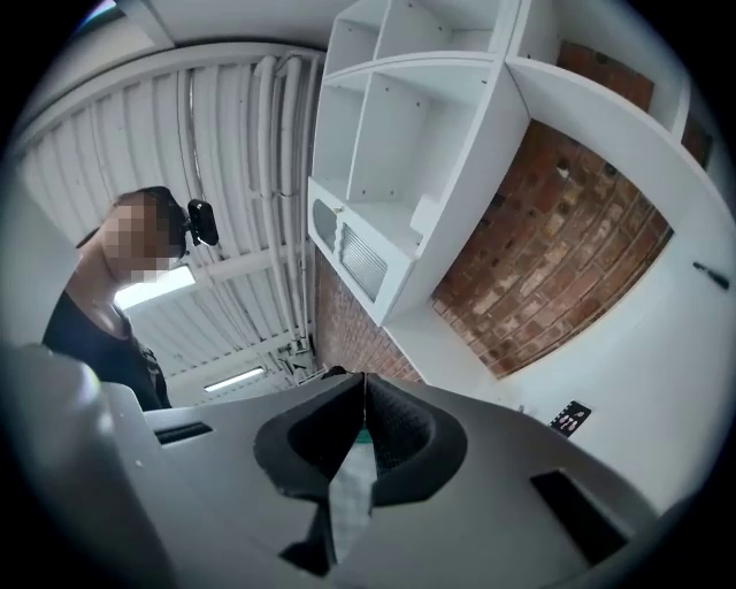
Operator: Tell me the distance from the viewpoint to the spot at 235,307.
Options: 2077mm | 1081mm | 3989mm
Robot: 2077mm
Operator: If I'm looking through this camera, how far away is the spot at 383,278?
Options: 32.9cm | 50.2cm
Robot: 50.2cm
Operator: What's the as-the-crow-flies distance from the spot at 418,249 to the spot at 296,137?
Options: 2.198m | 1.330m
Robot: 1.330m
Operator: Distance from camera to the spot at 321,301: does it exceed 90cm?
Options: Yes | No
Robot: Yes
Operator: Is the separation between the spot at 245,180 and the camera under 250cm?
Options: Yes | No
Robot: Yes
